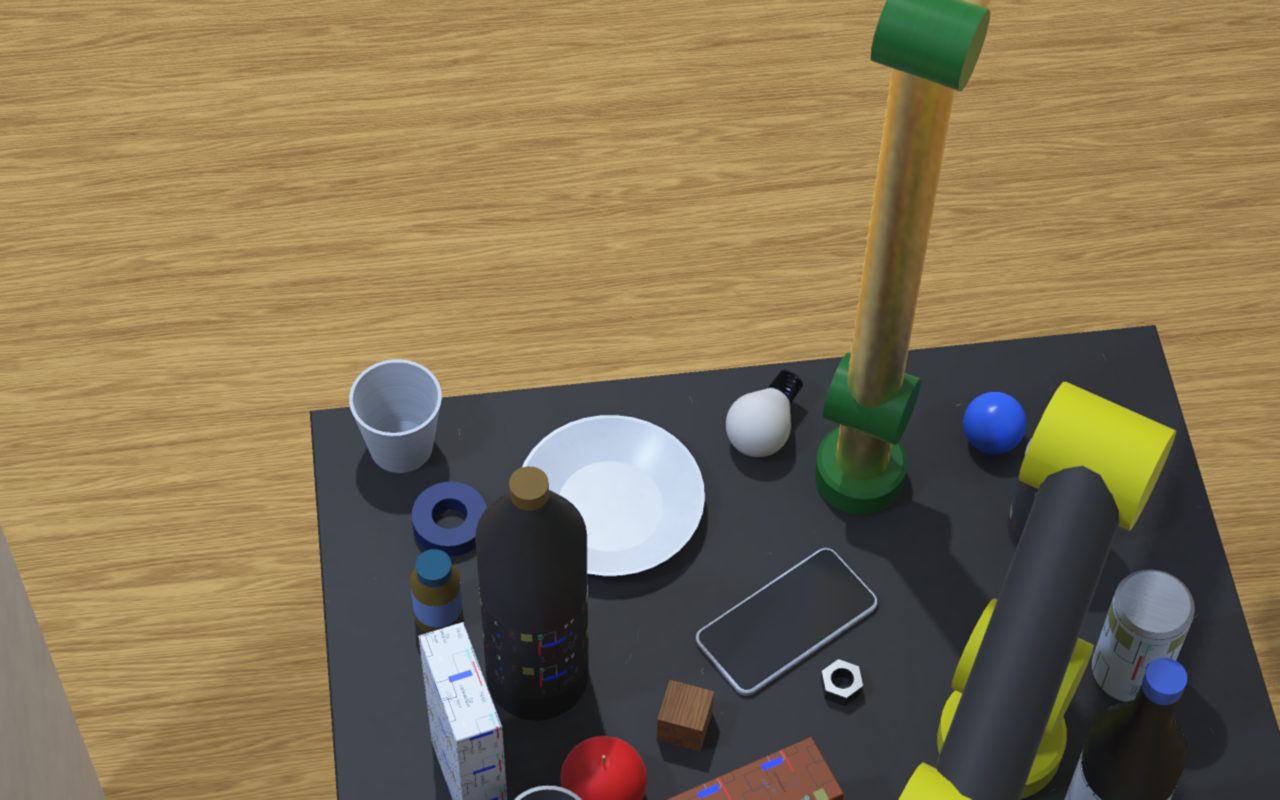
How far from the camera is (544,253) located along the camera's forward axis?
337.6 centimetres

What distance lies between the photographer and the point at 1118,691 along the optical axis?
6.967 feet

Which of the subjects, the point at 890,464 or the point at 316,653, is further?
the point at 316,653

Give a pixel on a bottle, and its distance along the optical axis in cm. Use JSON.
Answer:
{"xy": [436, 592], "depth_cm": 211.1}

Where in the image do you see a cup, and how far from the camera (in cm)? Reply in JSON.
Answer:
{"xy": [397, 413], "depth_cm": 227.8}

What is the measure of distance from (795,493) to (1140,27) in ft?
5.307

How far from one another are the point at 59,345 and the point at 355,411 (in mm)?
1197

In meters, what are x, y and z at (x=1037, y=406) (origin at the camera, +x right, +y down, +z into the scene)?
(0.369, 0.006, 2.308)

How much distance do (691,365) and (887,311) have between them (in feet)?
4.188

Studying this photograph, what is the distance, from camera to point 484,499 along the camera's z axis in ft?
7.361

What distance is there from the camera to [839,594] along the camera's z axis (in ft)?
7.166

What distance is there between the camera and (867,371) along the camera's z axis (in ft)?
6.831

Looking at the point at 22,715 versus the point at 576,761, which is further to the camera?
the point at 22,715

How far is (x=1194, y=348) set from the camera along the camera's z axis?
330.2cm

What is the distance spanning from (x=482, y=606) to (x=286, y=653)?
106.9cm

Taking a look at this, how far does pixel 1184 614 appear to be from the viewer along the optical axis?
2.047 meters

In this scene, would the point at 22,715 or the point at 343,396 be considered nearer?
the point at 22,715

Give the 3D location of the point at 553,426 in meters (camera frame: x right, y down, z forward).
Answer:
(-0.080, 0.024, 2.289)

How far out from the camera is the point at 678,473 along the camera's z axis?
7.362 ft
